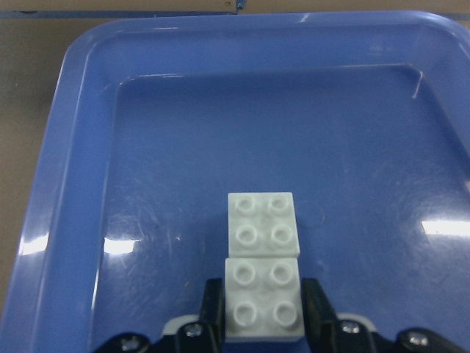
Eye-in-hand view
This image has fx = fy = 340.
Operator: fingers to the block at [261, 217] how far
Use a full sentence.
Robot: The block at [261, 217] sits 3.8 cm from the gripper's fingertips.
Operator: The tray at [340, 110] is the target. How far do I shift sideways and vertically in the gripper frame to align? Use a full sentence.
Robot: Aligning the claw with the tray at [340, 110] in the gripper's own frame takes 5.7 cm to the right and 9.3 cm up.
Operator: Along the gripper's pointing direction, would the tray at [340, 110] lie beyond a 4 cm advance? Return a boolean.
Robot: True
